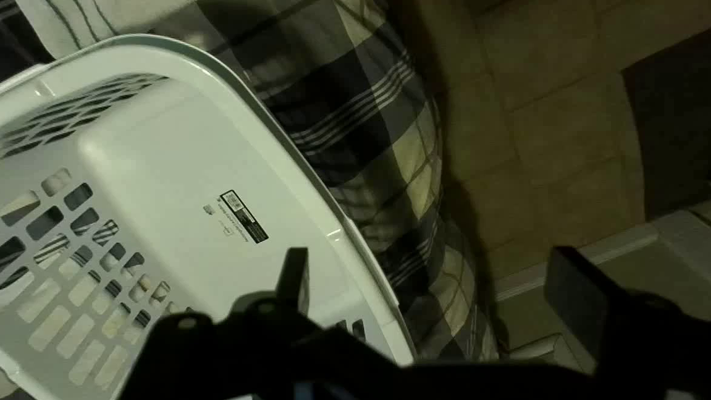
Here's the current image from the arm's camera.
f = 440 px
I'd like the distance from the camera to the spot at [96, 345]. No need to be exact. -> Its depth is about 601 mm.
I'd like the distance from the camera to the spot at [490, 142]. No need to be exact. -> Roughly 1439 mm.
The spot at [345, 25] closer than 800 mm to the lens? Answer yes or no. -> Yes
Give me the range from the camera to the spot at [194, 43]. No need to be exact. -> It's roughly 542 mm from the lens.
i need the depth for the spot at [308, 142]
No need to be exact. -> The camera is 620 mm from the spot at [308, 142].
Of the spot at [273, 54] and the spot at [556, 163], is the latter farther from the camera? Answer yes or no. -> Yes
